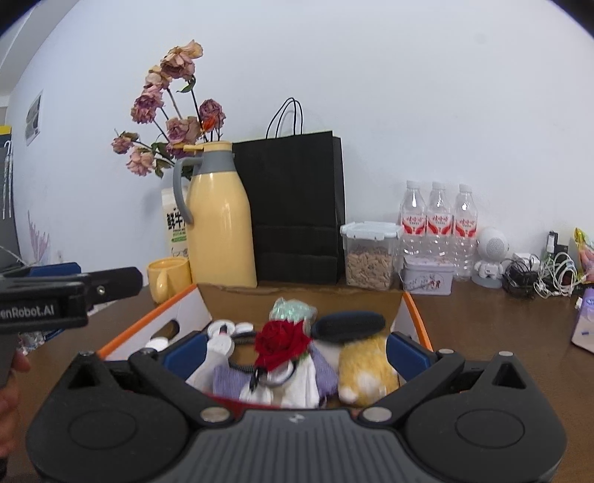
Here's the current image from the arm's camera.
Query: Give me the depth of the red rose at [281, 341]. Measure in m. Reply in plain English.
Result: The camera is separated from the red rose at [281, 341] by 0.241 m.
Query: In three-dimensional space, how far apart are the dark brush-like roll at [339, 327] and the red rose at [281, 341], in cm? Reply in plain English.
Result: The real-world distance between the dark brush-like roll at [339, 327] and the red rose at [281, 341] is approximately 6.1 cm.
